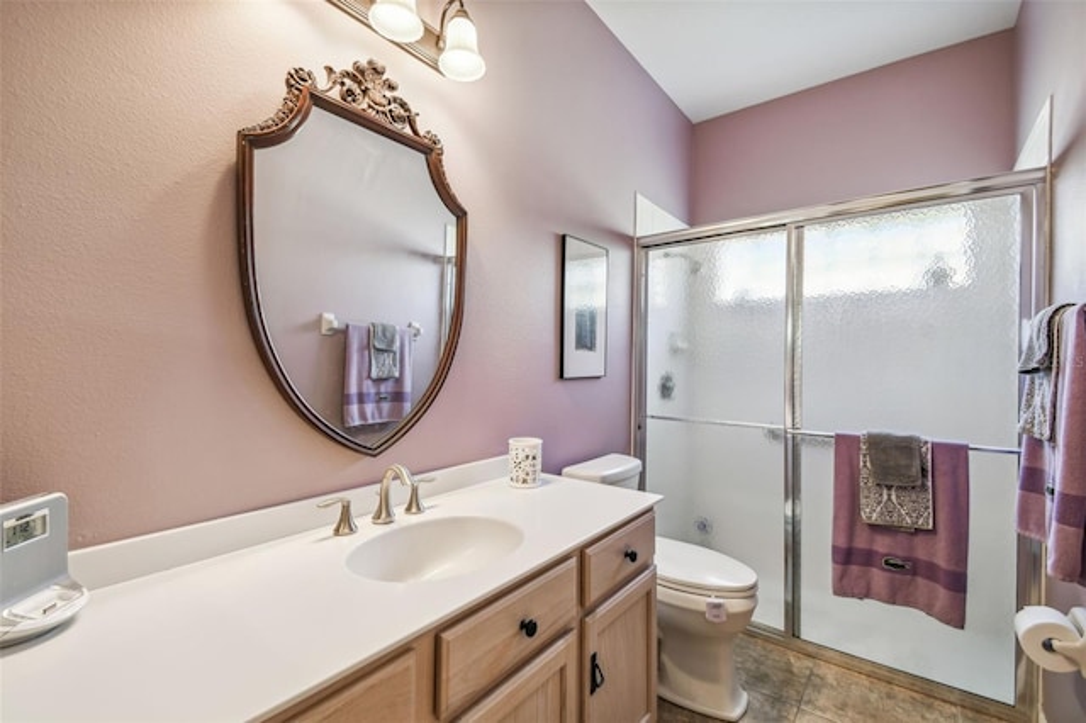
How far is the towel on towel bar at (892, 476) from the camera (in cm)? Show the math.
Opposite edges: (897, 434), (897, 529)
True size: about 35.2 cm
Size in the image = 529 - 434 = 95 px
Focal length: about 470 px
Distance = focal length * true size / size in the image = 470 * 35.2 / 95 = 174.1 cm
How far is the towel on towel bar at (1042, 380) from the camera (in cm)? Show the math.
Opposite edges: (1053, 305), (1031, 436)
True size: about 35.7 cm
Size in the image = sqrt((1053 - 1031)^2 + (436 - 305)^2) = 133 px
Distance = focal length * true size / size in the image = 470 * 35.7 / 133 = 126.2 cm
